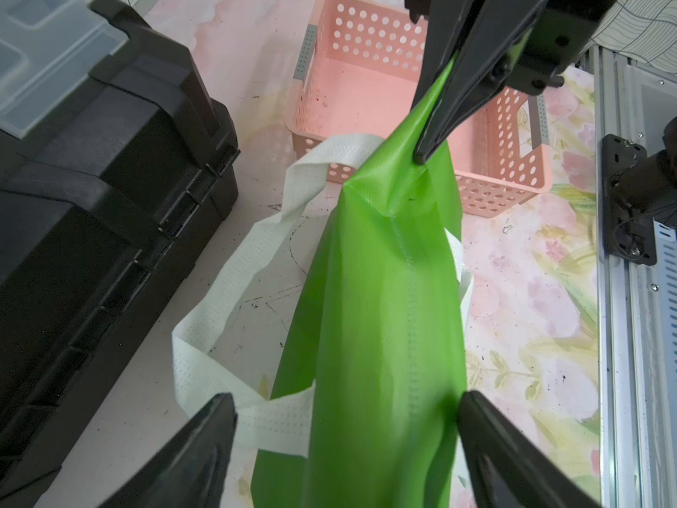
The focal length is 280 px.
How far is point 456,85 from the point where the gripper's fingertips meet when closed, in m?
0.139

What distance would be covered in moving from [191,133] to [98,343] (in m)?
0.144

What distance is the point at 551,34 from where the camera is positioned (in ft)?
0.469

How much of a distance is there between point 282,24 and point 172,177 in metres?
0.359

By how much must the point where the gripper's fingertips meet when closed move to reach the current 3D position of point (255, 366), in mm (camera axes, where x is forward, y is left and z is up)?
(196, 86, -58)

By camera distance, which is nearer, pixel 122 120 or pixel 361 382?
pixel 361 382

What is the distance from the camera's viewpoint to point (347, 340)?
9.7 centimetres

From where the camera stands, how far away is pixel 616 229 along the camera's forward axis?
0.384m

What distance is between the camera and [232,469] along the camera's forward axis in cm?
26.6

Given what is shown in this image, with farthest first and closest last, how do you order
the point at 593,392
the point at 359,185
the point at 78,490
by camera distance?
the point at 593,392
the point at 78,490
the point at 359,185

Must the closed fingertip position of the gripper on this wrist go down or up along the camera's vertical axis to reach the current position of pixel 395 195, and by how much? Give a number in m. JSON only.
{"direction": "up", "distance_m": 0.075}

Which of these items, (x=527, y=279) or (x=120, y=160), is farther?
(x=527, y=279)

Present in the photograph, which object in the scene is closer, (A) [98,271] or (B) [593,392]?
(A) [98,271]

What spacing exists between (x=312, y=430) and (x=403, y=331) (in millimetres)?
44

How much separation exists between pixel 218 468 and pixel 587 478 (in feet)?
1.333

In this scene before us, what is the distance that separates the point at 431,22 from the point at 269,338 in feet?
0.909

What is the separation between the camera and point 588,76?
1.617 feet

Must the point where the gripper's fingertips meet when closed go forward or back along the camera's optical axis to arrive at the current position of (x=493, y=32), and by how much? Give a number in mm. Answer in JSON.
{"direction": "forward", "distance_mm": 27}

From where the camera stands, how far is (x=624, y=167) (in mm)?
425

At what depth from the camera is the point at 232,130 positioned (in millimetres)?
241

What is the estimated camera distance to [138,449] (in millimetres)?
261

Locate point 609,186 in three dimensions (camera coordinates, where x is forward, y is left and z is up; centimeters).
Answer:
(40.9, -40.4, 9.3)

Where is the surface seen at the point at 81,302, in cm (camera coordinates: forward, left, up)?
(18.4, 16.1, -2.8)

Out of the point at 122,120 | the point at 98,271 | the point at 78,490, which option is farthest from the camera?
the point at 78,490

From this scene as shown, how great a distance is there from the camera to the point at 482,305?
1.126 ft

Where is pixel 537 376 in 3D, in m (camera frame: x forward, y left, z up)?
(0.327, -0.231, -0.133)

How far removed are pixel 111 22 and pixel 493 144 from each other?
0.430 metres
